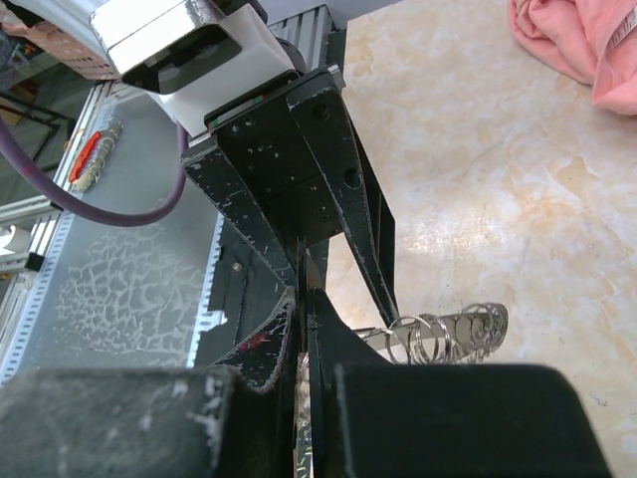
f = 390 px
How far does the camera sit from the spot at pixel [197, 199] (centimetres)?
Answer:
56.2cm.
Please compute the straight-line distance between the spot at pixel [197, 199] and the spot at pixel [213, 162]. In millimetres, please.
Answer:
I get 418mm.
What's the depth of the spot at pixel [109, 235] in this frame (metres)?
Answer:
Maybe 0.618m.
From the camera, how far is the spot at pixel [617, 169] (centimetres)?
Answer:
Looks like 33.6cm.
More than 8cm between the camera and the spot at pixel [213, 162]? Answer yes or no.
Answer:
yes
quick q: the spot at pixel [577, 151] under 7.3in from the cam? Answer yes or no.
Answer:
no
